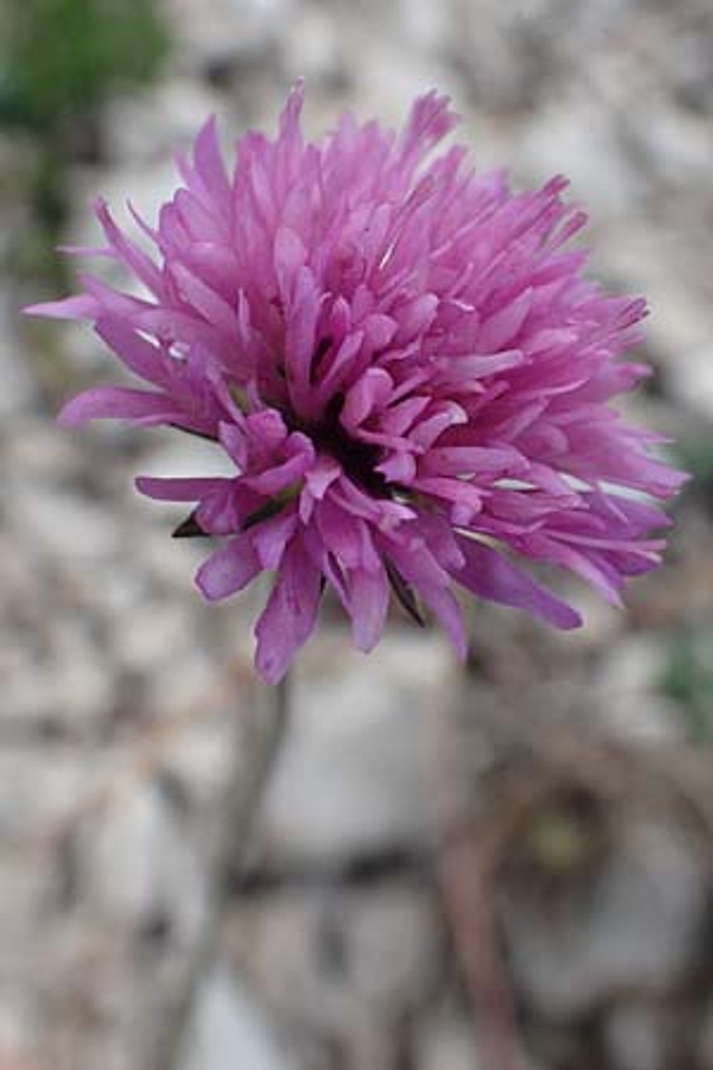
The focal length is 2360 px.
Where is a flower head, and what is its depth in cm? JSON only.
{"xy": [381, 376], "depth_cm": 13.2}
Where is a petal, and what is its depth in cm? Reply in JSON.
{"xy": [288, 614], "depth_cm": 13.0}
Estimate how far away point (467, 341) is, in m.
0.135
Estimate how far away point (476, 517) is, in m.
0.131
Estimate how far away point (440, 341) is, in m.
0.134
